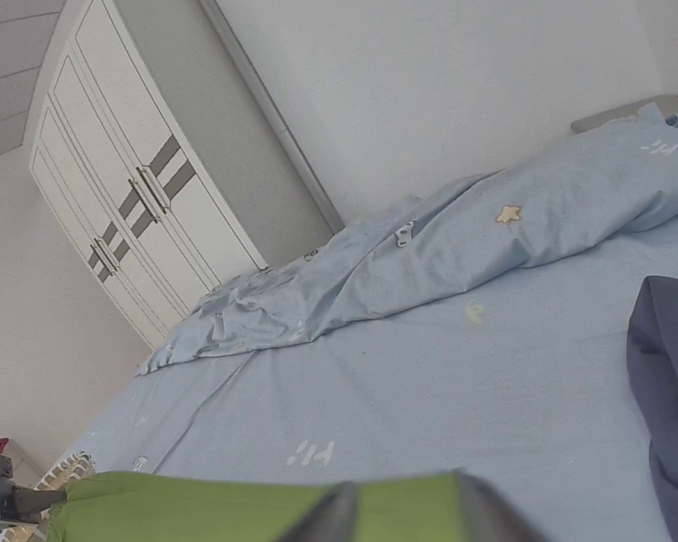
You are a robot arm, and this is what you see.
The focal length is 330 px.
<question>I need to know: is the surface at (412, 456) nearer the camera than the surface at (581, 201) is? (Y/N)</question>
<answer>Y.</answer>
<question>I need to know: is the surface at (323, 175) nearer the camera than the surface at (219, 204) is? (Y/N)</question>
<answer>N.</answer>
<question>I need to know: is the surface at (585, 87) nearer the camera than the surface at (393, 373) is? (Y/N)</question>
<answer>N.</answer>
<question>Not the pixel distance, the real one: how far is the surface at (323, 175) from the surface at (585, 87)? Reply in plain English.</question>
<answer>The segment joining the surface at (323, 175) and the surface at (585, 87) has a length of 46.7 inches.</answer>
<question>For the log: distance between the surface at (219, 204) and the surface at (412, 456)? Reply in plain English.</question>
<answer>distance from the surface at (219, 204) to the surface at (412, 456) is roughly 49.0 inches</answer>
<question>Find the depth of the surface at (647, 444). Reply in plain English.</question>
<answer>Measured from the camera, the surface at (647, 444) is 4.7 inches away.</answer>
